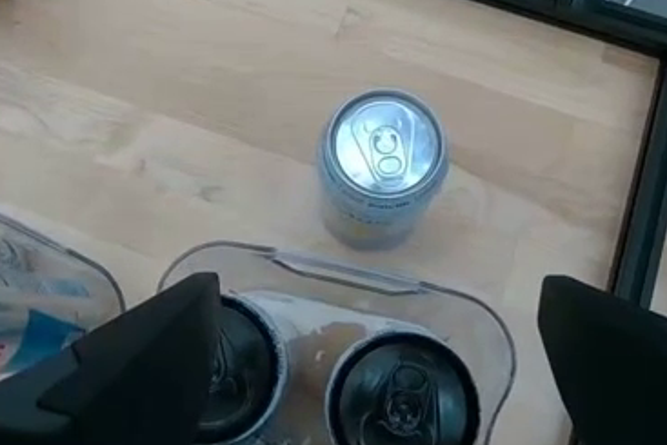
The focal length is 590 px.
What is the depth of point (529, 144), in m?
0.405
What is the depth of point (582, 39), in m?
0.424
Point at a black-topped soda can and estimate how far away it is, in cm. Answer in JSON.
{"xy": [400, 393], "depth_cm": 21.3}
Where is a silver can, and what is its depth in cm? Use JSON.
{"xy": [384, 162], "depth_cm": 27.6}
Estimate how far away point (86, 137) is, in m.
0.413
